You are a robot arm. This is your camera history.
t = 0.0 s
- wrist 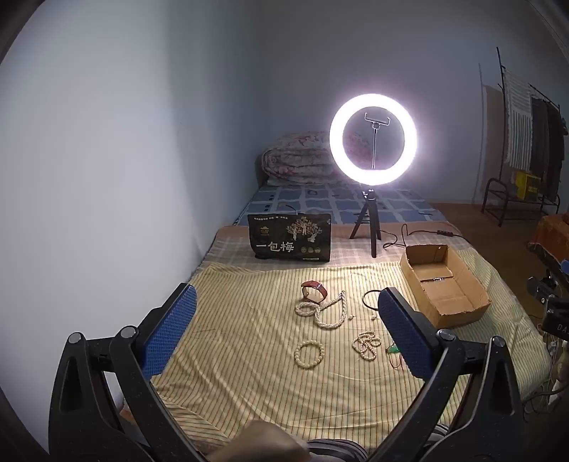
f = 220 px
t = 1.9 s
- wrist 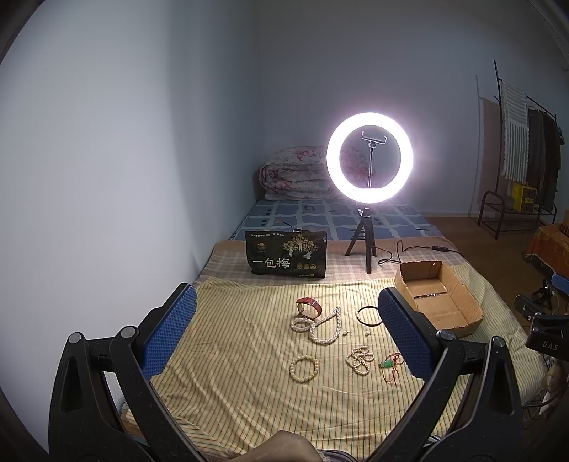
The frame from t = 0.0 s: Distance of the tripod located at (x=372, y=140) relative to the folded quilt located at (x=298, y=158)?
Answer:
0.818 meters.
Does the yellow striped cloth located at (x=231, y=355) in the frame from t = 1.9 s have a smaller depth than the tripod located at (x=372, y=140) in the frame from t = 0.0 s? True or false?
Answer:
True.
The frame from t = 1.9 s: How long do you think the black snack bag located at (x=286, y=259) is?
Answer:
0.243 meters.
